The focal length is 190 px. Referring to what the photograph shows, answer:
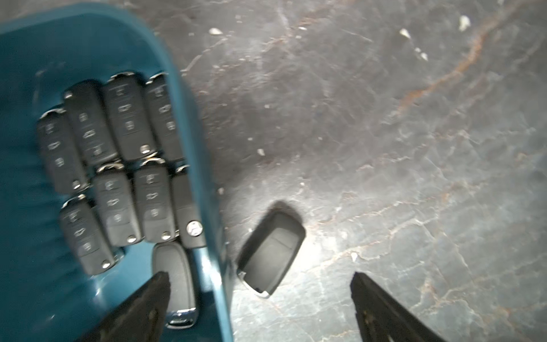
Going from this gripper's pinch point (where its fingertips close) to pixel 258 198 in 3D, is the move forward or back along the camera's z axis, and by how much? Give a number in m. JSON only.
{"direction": "forward", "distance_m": 0.084}

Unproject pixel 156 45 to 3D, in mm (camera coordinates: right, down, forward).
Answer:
(-59, -66, 107)

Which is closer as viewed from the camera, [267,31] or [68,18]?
[68,18]

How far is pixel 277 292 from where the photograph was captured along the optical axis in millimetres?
188

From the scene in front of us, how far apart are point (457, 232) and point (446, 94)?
117 mm

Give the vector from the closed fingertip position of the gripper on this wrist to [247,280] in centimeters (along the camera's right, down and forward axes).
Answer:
(-1.5, 4.2, 7.9)

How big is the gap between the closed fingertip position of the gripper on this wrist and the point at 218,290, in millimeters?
41

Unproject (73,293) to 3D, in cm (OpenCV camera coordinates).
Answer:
(-17.2, 10.4, 17.4)

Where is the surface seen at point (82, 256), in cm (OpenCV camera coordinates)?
(-16.2, 7.1, 17.1)

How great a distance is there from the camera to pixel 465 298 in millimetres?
182

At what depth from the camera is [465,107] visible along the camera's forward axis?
16.5 centimetres

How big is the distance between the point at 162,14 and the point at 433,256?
1.048ft

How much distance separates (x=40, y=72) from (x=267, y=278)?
0.229m

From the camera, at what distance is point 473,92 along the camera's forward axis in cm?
16.4

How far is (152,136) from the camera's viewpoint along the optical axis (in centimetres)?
15.8

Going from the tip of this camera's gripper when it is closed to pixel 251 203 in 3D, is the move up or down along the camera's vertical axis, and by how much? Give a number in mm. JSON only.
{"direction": "up", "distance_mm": 23}

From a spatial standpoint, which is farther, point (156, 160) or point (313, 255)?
point (313, 255)

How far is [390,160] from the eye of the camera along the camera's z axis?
0.173 m

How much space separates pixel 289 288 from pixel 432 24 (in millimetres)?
251

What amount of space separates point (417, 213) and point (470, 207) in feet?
0.154

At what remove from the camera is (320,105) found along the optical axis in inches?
6.69

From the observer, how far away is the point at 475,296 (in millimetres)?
181

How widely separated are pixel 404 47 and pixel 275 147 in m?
0.135

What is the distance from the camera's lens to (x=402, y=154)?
0.172 meters
